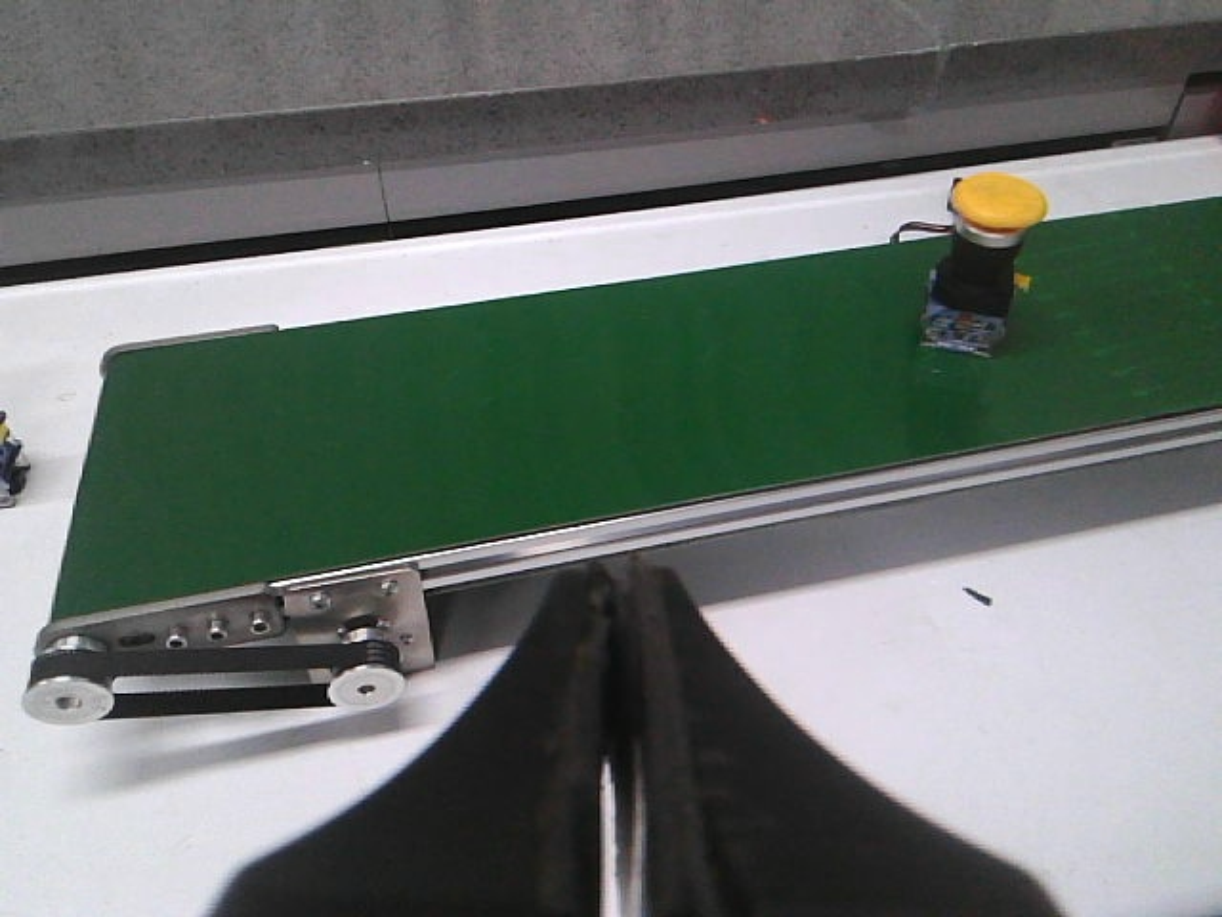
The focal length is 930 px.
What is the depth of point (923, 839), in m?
0.062
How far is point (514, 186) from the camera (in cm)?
62.7
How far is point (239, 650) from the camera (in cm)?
33.3
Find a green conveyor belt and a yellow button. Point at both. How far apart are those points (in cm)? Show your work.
Green conveyor belt: pixel (260, 457), depth ≈ 38.6 cm
Yellow button: pixel (999, 201), depth ≈ 39.3 cm
Offset in the image plane ≈ 32.4 cm
Depth offset = 39.3 - 38.6 = 0.7 cm
Straight-line distance = √(offset in the image plane² + depth offset²) = √(32.4² + 0.7²) = 32.4 cm
